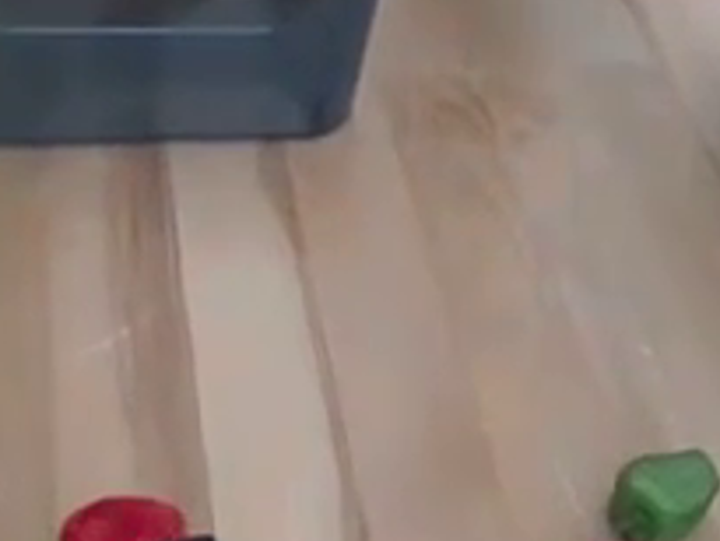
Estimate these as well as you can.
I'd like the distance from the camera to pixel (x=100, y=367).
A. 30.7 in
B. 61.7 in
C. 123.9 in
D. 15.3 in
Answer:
D. 15.3 in
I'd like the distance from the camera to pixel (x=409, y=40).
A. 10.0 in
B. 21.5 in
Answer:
B. 21.5 in
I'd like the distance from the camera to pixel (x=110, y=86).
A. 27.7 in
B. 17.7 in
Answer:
B. 17.7 in
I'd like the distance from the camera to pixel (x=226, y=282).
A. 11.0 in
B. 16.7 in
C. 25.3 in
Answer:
B. 16.7 in
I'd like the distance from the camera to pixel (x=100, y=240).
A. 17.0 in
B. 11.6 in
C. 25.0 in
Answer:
A. 17.0 in
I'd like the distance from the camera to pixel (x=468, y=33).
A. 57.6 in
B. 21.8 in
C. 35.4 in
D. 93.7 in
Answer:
B. 21.8 in
